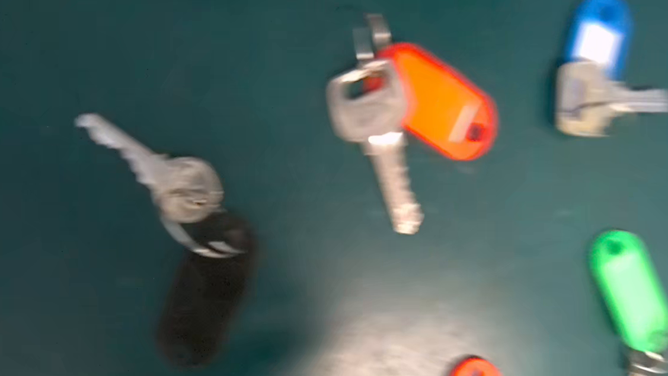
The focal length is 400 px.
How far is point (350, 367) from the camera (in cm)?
14.0
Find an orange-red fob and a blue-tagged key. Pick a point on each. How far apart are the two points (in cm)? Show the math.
Orange-red fob: at (441, 102), depth ≈ 13.2 cm
Blue-tagged key: at (596, 40), depth ≈ 14.2 cm
Gap across the image ≈ 6.3 cm
Depth gap = 14.2 - 13.2 = 1.0 cm
Distance = sqrt(gap across the image^2 + depth gap^2) = sqrt(6.3^2 + 1.0^2) = 6.4 cm
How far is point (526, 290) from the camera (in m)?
0.152
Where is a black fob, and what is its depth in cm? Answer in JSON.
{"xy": [205, 286], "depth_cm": 12.4}
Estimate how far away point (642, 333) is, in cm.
15.8
